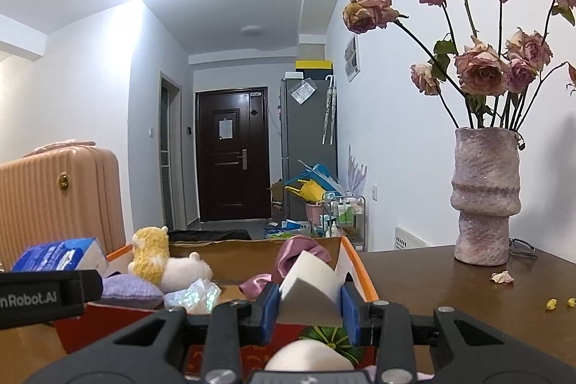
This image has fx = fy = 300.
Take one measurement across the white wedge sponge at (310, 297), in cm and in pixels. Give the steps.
Physical size ~ 3.3 cm
Opposite edges: (309, 324), (313, 254)
Apparent size = sqrt((313 - 309)**2 + (324 - 254)**2) = 70 px
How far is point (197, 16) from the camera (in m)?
2.724
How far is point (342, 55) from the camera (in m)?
2.379
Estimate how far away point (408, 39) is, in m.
1.111
